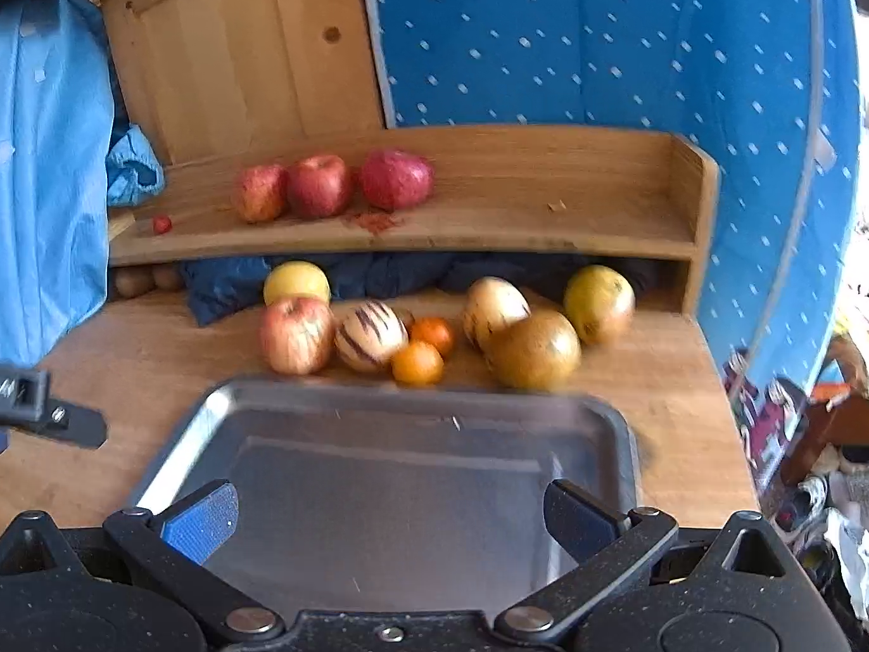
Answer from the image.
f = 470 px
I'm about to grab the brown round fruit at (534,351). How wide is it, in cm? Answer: Best guess: 6.3 cm.
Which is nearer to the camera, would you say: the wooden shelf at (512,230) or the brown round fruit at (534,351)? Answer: The brown round fruit, by the look of it.
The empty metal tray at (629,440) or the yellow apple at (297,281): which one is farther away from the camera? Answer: The yellow apple is the farther one.
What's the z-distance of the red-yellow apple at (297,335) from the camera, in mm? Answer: About 342 mm.
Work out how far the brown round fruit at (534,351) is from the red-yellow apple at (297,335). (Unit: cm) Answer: Close to 16.8 cm.
